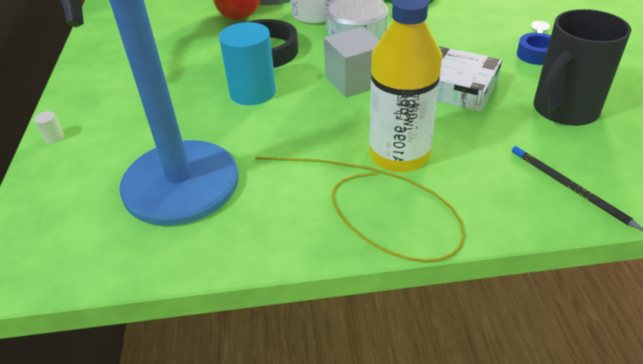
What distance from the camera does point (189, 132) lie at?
60.8 cm

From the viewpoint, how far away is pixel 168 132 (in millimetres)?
487

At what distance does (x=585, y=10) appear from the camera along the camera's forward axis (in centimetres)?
57.1

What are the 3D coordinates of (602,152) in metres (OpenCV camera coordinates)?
(0.284, -0.030, 0.554)

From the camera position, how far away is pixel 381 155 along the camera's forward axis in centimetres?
54.2

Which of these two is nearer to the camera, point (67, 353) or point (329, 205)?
point (329, 205)

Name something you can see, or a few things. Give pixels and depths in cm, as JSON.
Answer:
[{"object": "box", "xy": [467, 78], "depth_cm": 61.1}, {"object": "key", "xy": [540, 26], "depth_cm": 74.2}]

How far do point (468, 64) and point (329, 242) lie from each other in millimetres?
292

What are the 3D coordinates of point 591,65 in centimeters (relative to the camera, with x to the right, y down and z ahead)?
(26.5, -11.4, 53.8)

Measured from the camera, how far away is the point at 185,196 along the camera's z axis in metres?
0.512

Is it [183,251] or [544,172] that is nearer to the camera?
[183,251]

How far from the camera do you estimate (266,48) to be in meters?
0.607

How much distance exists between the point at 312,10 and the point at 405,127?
329 mm

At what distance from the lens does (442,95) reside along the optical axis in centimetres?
62.3

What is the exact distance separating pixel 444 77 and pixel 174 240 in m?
0.342

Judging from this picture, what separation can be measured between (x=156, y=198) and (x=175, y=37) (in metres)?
0.343

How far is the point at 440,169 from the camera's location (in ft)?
1.791

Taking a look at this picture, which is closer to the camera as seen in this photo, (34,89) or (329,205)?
(329,205)
